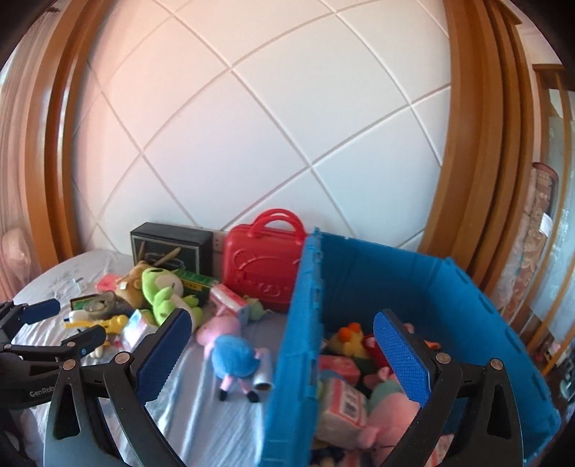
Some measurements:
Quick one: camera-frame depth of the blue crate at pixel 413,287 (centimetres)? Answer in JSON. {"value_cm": 52.8}
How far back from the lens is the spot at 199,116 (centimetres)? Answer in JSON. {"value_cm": 58.1}
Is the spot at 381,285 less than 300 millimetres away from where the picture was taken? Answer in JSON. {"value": false}
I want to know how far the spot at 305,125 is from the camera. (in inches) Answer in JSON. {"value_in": 23.3}
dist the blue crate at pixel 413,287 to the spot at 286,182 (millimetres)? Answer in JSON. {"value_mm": 485}
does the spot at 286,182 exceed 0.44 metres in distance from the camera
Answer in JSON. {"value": true}
